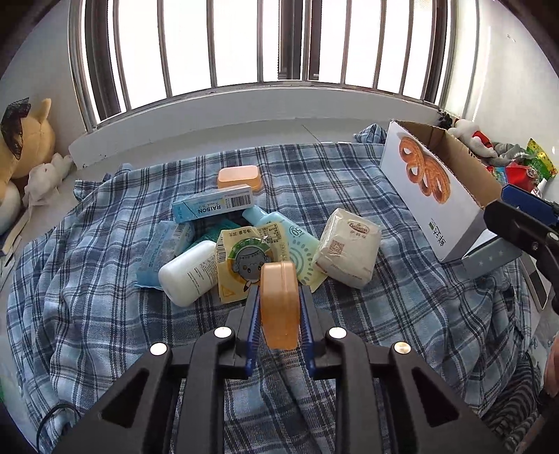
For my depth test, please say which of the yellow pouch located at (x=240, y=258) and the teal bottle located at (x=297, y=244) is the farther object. teal bottle
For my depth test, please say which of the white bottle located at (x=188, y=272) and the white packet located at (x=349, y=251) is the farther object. white packet
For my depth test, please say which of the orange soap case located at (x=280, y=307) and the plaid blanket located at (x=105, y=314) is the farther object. plaid blanket
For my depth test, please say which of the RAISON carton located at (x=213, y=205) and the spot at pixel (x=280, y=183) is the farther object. spot at pixel (x=280, y=183)
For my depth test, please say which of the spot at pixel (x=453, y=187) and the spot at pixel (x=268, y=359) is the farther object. spot at pixel (x=453, y=187)
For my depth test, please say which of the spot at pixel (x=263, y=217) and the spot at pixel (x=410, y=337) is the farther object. spot at pixel (x=263, y=217)
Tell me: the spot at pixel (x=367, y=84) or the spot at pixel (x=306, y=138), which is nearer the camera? spot at pixel (x=306, y=138)
